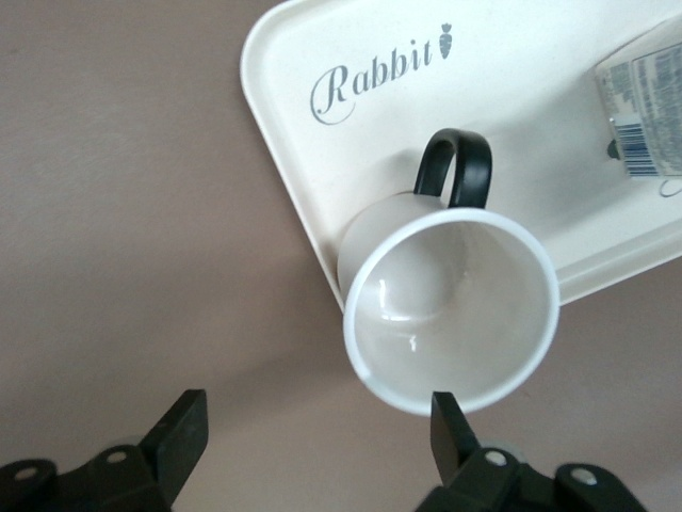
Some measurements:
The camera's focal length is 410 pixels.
* **shift to point the jaws at the tray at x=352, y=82 (millimetres; use signs: + is right and down):** [14, -153]
* **camera-to-tray distance (millimetres):** 225
* **the black handle side relative to gripper (left/right):** right
* **the cup offset left or right of the fingertips (millimetres; positive means right):** 79
* **end effector to the black handle axial (millimetres):** 16
* **fingertips to the cup along approach axis (millimetres):** 105
